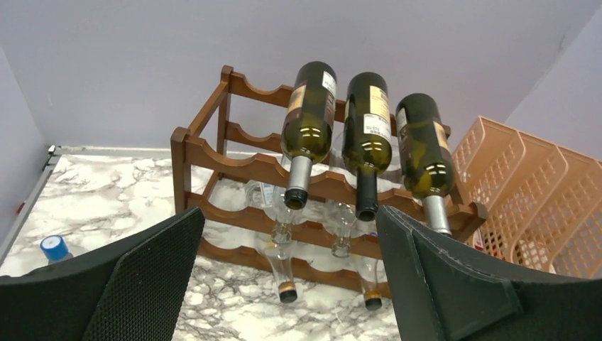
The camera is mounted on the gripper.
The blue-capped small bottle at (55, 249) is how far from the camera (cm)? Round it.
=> 45 cm
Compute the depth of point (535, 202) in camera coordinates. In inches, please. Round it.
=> 24 in
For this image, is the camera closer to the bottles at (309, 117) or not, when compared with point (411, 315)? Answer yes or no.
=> No
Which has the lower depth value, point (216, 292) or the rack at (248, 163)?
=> The rack at (248, 163)
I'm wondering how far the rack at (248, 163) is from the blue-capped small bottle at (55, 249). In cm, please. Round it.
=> 33 cm
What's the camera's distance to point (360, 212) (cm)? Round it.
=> 38 cm
